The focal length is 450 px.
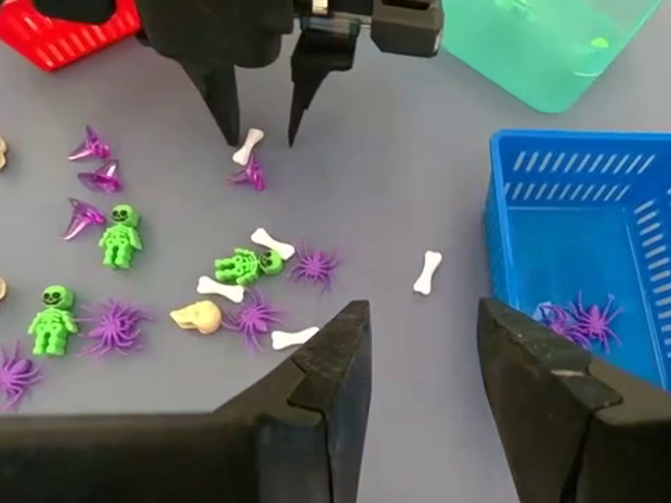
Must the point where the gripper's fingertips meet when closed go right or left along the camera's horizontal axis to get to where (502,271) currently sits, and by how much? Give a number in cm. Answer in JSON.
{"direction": "right", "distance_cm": 5.6}

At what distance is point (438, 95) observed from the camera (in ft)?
0.971

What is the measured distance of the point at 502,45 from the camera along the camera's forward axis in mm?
271

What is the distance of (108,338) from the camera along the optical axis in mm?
238

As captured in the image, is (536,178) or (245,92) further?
(245,92)

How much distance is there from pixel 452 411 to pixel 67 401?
0.189 metres

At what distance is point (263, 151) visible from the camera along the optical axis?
0.283 metres

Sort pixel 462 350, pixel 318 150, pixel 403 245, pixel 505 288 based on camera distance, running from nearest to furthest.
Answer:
pixel 505 288 → pixel 462 350 → pixel 403 245 → pixel 318 150

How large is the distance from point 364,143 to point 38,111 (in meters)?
0.202

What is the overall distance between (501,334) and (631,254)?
21.6 cm

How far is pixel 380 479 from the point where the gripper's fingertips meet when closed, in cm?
14.1

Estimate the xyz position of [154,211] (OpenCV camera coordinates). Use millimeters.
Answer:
(-102, -23, 270)

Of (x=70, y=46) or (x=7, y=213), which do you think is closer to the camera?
(x=7, y=213)

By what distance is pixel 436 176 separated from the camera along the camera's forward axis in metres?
0.274

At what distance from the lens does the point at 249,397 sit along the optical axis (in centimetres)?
6.4

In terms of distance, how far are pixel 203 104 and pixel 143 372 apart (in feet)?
0.543

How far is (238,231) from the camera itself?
10.41 inches

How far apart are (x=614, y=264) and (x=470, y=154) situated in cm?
10.7

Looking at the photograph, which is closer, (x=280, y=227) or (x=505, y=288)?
(x=505, y=288)

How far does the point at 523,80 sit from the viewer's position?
0.278 metres

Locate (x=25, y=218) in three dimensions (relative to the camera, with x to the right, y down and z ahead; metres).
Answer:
(-0.172, -0.018, 0.271)

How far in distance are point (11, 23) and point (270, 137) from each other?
14.9 centimetres

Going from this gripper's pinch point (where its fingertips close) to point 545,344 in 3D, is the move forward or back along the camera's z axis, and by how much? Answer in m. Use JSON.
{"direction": "back", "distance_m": 0.031}

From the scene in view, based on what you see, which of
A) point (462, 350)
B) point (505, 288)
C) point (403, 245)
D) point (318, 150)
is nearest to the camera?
point (505, 288)

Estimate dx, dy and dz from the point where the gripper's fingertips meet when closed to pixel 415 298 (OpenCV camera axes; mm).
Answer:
(23, 8, 139)

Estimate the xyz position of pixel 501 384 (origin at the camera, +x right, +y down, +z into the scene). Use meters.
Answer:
(0.033, 0.026, 0.087)

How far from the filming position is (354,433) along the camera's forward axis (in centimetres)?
8.0
